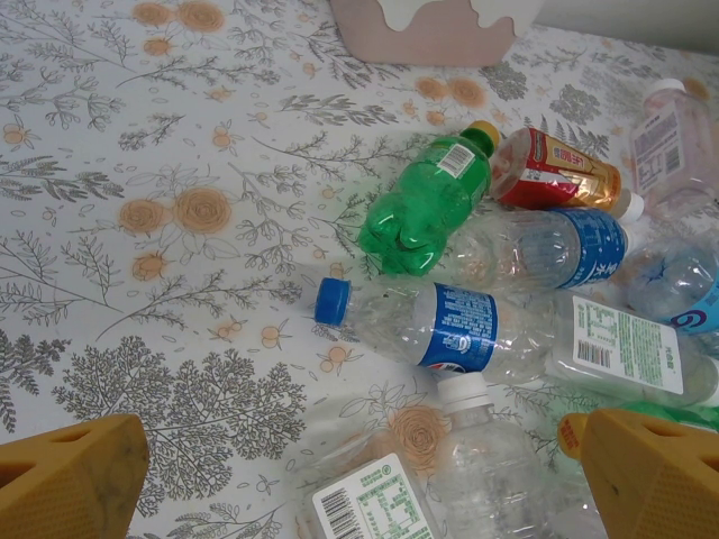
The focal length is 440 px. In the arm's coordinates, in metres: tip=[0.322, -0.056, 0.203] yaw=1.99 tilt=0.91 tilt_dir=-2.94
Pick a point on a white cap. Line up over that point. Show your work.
White cap: pixel (464, 392)
Going straight down, the gripper lands at: (278, 463)
Gap right in the image ≈ 0.108 m
Gap up in the image ≈ 0.039 m
Image right, in the arm's axes = (cos(yaw), sin(yaw)) = (cos(1.99), sin(1.99)) = (-0.407, 0.913)
Image up, in the arm's axes = (-sin(yaw), cos(yaw)) = (-0.913, -0.407)
Move = gap right × image right + gap up × image up = 0.108 × (-0.407, 0.913) + 0.039 × (-0.913, -0.407) = (-0.080, 0.083) m
Goal = tip + move = (0.322, -0.056) + (-0.080, 0.083) = (0.242, 0.027) m
Distance to move = √((-0.080)² + 0.083²) = 0.115 m
Lined up before moving (within 0.02 m)? 0.115 ≥ 0.02, so no
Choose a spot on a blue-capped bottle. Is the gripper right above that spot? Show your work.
Blue-capped bottle: pixel (448, 326)
Going straight down, the gripper lands at: (278, 463)
Gap right in the image ≈ 0.096 m
Gap up in the image ≈ 0.077 m
Image right, in the arm's axes = (cos(yaw), sin(yaw)) = (cos(1.99), sin(1.99)) = (-0.407, 0.913)
Image up, in the arm's axes = (-sin(yaw), cos(yaw)) = (-0.913, -0.407)
Move = gap right × image right + gap up × image up = 0.096 × (-0.407, 0.913) + 0.077 × (-0.913, -0.407) = (-0.109, 0.056) m
Goal = tip + move = (0.322, -0.056) + (-0.109, 0.056) = (0.213, 0.000) m
Distance to move = √((-0.109)² + 0.056²) = 0.123 m
Lined up (within 0.02 m)? 0.123 ≥ 0.02, so no
